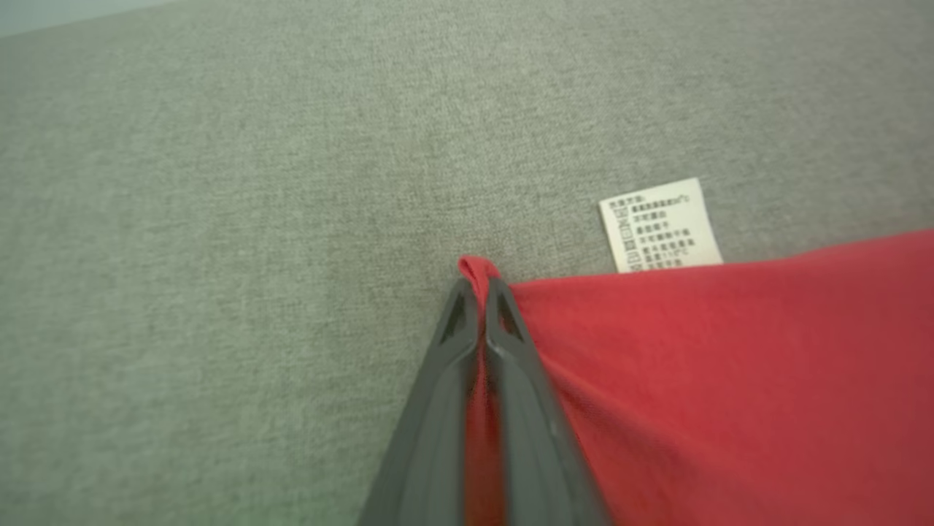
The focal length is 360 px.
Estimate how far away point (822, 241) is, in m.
0.094
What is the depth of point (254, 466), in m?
0.073
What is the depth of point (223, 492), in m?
0.072
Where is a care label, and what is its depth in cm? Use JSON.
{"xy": [660, 225], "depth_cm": 9.8}
